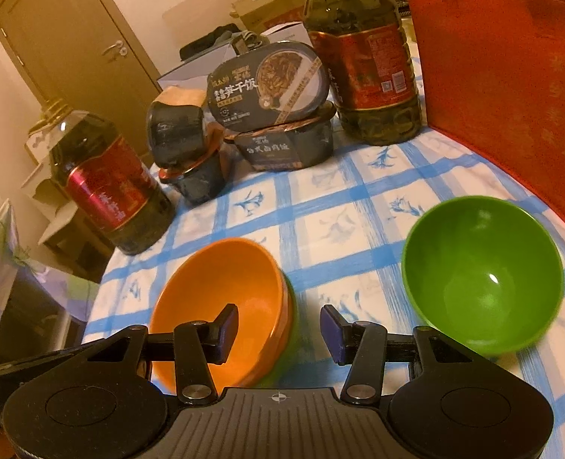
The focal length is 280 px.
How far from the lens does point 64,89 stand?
1.296 metres

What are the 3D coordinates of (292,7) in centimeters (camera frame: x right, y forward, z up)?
(5.2, 101.4, 104.5)

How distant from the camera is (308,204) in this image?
409 mm

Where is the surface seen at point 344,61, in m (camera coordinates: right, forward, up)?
(0.093, 0.361, 0.253)

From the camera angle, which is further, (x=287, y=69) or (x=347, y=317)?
(x=287, y=69)

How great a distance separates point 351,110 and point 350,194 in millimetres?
155

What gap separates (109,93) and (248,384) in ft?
6.400

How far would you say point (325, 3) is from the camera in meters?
0.308

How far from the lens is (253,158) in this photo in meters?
0.494

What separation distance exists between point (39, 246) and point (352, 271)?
1.715m

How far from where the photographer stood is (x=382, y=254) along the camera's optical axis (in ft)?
1.011

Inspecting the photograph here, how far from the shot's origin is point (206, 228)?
0.465m

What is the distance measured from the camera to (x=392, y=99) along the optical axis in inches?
15.05

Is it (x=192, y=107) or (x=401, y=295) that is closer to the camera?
(x=401, y=295)

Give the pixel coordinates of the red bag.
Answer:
(504,89)

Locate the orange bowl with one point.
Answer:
(220, 304)

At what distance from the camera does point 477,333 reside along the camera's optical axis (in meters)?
0.199

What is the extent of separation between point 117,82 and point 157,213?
151.0 centimetres

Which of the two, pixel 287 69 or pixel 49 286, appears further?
pixel 49 286
